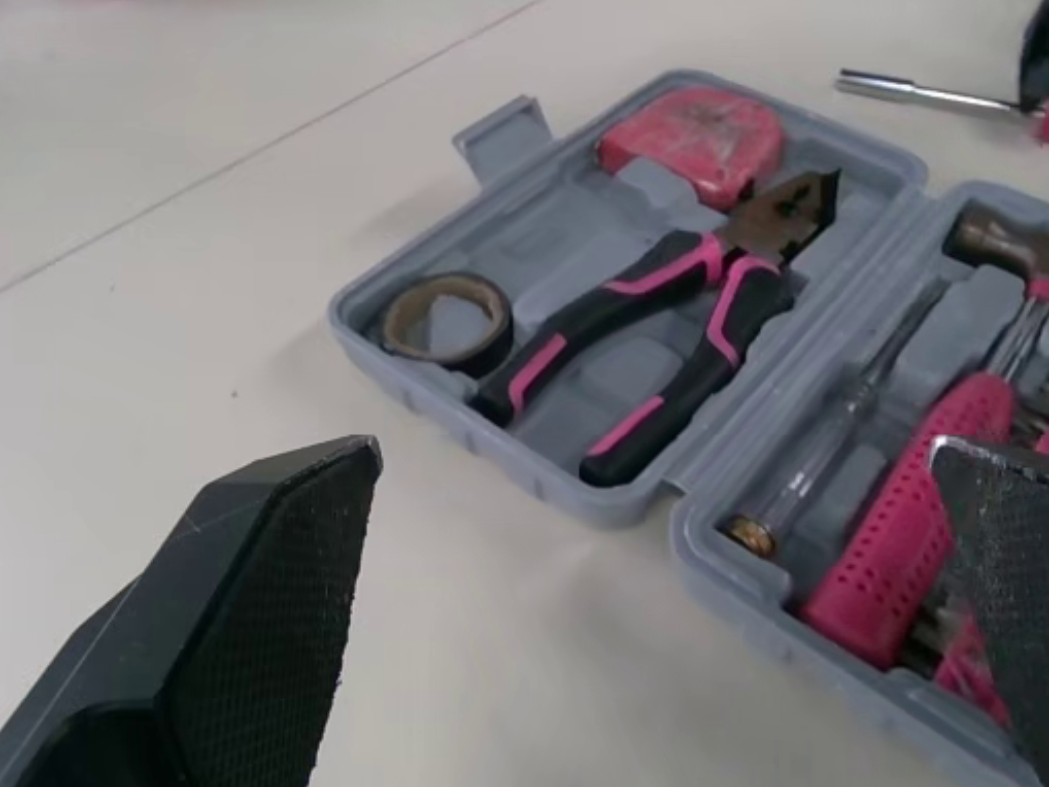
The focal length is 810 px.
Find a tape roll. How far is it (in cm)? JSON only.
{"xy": [409, 310], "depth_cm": 26.3}
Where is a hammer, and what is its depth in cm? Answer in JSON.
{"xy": [862, 606], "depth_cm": 19.0}
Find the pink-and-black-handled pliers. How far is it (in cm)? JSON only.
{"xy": [742, 258], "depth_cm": 26.4}
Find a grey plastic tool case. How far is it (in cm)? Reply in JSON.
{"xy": [555, 225], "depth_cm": 29.3}
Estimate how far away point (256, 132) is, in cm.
34.5
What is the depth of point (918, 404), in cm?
24.0
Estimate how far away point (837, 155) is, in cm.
31.5
